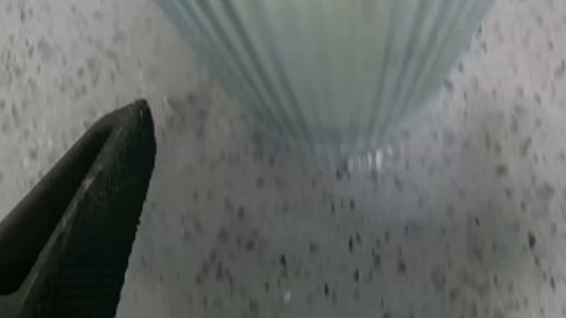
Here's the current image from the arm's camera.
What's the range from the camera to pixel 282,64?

About 9.6 cm.

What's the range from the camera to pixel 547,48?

About 17.4 cm.

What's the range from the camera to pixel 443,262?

About 16.1 cm.

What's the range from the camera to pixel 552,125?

About 16.8 cm.

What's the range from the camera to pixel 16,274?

About 8.2 cm.

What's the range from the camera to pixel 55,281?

About 8.0 cm.

